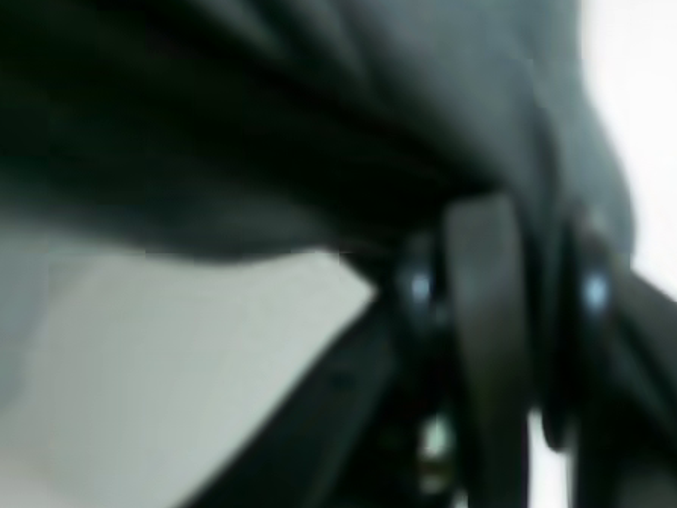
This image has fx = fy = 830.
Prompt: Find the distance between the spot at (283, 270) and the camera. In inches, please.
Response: approximately 8.9in

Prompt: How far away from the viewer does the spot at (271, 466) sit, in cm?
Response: approximately 7.5cm

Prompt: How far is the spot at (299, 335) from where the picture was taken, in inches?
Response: approximately 9.0in

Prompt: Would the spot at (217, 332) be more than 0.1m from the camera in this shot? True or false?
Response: true

